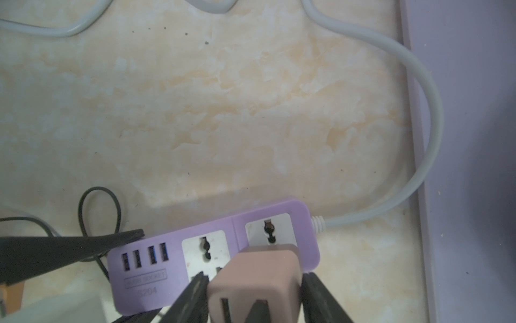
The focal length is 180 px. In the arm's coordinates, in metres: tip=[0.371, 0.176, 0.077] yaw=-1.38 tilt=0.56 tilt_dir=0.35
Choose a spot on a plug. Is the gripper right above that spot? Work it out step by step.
Plug: at (260, 265)
Going straight down, the gripper lands at: (256, 269)
Error right in the picture ≈ 0.002 m
Error up in the picture ≈ 0.005 m
Picture right, in the arm's axes = (cos(yaw), sin(yaw)) = (cos(-1.38), sin(-1.38)) = (0.190, -0.982)
Picture up, in the arm's axes = (-sin(yaw), cos(yaw)) = (0.982, 0.190)
Move = error right × picture right + error up × picture up = 0.002 × (0.190, -0.982) + 0.005 × (0.982, 0.190) = (0.005, -0.001) m
Goal = tip + move = (0.371, 0.176) + (0.005, -0.001) = (0.376, 0.175) m
Distance to move = √(0.005² + (-0.001)²) = 0.005 m
Lined up (within 0.02 m)? 0.005 < 0.02, so yes
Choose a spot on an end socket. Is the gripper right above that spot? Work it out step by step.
End socket: at (269, 229)
Going straight down, the gripper lands at: (256, 269)
Error right in the picture ≈ 0.007 m
Error up in the picture ≈ 0.013 m
Picture right, in the arm's axes = (cos(yaw), sin(yaw)) = (cos(-1.38), sin(-1.38)) = (0.190, -0.982)
Picture up, in the arm's axes = (-sin(yaw), cos(yaw)) = (0.982, 0.190)
Move = error right × picture right + error up × picture up = 0.007 × (0.190, -0.982) + 0.013 × (0.982, 0.190) = (0.014, -0.004) m
Goal = tip + move = (0.371, 0.176) + (0.014, -0.004) = (0.385, 0.172) m
Distance to move = √(0.014² + (-0.004)²) = 0.015 m
Lined up (within 0.02 m)? 0.015 < 0.02, so yes
